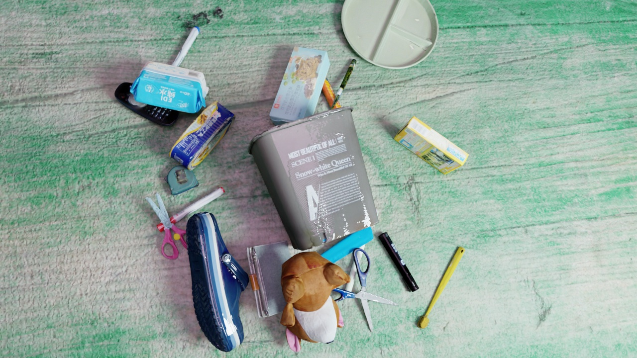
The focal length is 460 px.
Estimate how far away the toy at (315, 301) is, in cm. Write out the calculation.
Opposite edges: (299, 252), (298, 351)
Physical size across the view ≈ 17.4 cm
Apparent size = √((299 − 298)² + (351 − 252)²) = 99 px
Distance from the camera = focal length × physical size ÷ apparent size = 460 × 17.4 ÷ 99 = 80.8 cm
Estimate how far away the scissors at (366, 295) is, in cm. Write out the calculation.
Opposite edges: (357, 248), (372, 331)
Physical size across the view ≈ 16.5 cm
Apparent size = √((372 − 357)² + (331 − 248)²) = 84 px
Distance from the camera = focal length × physical size ÷ apparent size = 460 × 16.5 ÷ 84 = 90.4 cm
